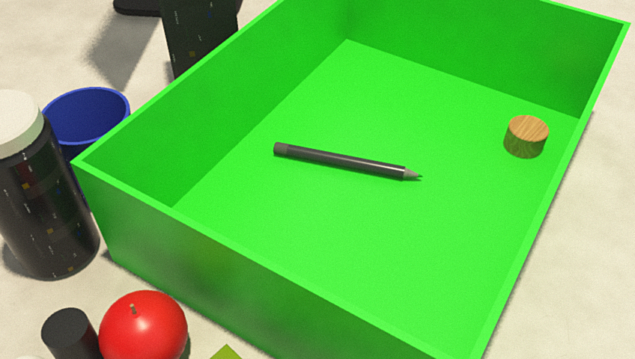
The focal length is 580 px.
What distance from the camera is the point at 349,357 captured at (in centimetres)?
36.6

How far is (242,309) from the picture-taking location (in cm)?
41.1

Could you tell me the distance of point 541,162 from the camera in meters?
0.575

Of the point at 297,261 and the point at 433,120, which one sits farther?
the point at 433,120

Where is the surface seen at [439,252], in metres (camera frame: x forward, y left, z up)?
(0.500, -0.105, -0.063)

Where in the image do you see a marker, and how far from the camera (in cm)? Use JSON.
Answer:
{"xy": [344, 161], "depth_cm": 56.0}

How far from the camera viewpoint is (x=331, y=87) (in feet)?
2.149

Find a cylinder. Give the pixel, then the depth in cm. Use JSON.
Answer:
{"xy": [526, 136], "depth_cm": 56.4}

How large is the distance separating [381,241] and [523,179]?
161mm

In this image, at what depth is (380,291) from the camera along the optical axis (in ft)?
1.552

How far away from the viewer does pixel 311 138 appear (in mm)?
597

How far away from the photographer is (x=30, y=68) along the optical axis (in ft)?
2.239

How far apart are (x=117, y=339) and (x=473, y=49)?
466mm

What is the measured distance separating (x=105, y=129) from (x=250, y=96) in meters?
0.141

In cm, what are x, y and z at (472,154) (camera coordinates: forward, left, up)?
(58.2, -15.6, 2.5)

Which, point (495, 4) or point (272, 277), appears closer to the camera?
point (272, 277)

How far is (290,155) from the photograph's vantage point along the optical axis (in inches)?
22.51

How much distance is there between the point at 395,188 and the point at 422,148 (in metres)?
0.063
